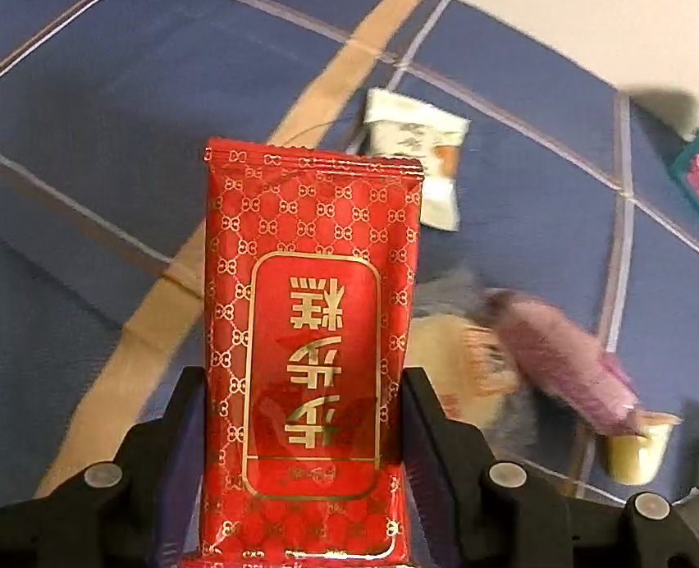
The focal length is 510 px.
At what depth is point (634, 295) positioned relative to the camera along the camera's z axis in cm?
30.2

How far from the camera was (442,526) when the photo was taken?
77 mm

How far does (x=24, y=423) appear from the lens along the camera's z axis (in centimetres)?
17.9

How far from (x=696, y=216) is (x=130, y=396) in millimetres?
451

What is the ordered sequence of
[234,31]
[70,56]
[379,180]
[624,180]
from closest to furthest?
1. [379,180]
2. [70,56]
3. [234,31]
4. [624,180]

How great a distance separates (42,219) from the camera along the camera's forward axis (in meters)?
0.221

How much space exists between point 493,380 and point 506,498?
0.126 m

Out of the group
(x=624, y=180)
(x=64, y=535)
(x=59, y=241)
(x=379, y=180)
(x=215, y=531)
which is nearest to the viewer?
(x=64, y=535)

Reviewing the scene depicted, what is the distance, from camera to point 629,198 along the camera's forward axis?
346mm

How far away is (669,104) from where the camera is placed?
0.412 m

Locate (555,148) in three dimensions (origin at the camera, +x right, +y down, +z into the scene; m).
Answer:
(0.156, -0.098, 0.345)

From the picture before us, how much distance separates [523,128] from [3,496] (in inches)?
15.25

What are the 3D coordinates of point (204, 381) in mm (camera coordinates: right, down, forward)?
(-32, 22, 110)

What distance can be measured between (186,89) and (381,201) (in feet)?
0.706

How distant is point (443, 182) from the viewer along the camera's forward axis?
10.88 inches

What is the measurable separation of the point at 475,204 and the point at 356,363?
207mm

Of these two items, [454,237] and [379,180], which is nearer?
[379,180]

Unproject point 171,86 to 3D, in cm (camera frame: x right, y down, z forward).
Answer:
(-10.9, -12.2, 28.1)

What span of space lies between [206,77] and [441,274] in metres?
0.188

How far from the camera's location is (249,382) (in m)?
0.112

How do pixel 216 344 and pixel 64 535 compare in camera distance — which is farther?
pixel 216 344

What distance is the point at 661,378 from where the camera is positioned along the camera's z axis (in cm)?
28.0

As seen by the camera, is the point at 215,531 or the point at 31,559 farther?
the point at 215,531
